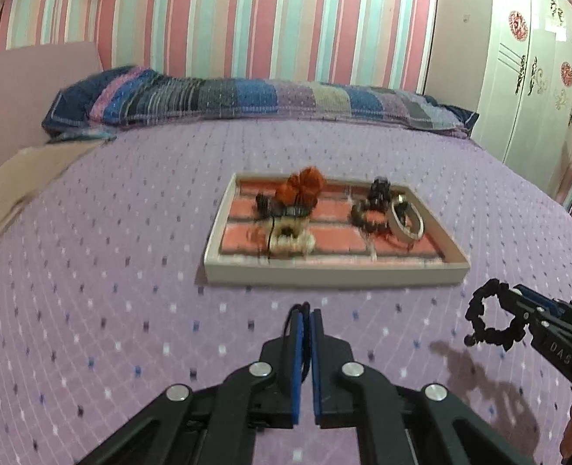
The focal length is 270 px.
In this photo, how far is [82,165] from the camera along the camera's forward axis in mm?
596

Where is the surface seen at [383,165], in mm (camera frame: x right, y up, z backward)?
(250, 177, -652)

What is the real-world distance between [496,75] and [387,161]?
123.9 cm

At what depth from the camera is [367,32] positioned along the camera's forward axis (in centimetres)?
136.4

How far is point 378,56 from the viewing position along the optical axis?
57.89 inches

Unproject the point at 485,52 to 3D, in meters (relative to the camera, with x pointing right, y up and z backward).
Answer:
(1.098, 1.053, -0.940)

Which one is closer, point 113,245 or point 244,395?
point 244,395

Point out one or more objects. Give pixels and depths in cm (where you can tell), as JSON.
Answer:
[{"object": "white tray", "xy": [334, 276], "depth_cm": 28.5}, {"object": "dark bead bracelet", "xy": [367, 214]}, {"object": "white bangle", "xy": [406, 222]}, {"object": "striped pillow", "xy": [260, 100], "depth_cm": 100.8}, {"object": "cream scrunchie", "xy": [289, 238], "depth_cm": 33.0}, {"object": "orange scrunchie", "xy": [304, 184], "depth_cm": 40.9}]

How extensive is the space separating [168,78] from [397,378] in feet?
5.427

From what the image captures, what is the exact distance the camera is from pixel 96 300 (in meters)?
0.247

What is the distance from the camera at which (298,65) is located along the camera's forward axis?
148.0 centimetres

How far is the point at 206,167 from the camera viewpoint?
0.580m

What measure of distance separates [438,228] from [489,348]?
0.692 feet

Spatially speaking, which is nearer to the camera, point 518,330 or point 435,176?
point 518,330

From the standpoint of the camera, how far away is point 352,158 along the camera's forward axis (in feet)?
2.180

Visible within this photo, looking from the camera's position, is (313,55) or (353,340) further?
(313,55)

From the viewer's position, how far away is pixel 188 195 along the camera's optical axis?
1.528ft

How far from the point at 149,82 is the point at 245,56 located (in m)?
0.615
